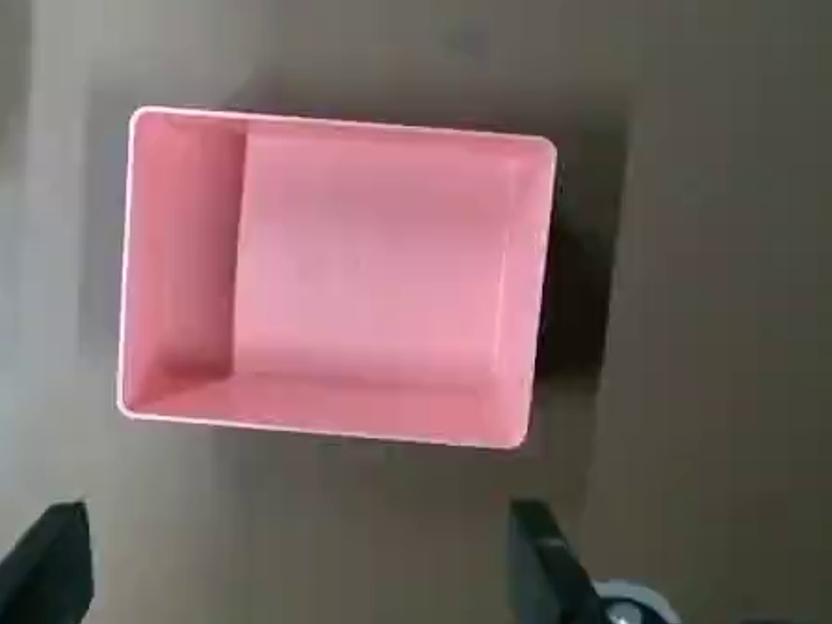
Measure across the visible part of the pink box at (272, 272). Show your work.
True size ~ 32.1 cm
Edges: (124, 261), (540, 294)
Apparent size = sqrt((540 - 124)**2 + (294 - 261)**2) = 417 px
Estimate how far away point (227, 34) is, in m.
0.627
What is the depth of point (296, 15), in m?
0.624
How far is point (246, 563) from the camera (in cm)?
67.6
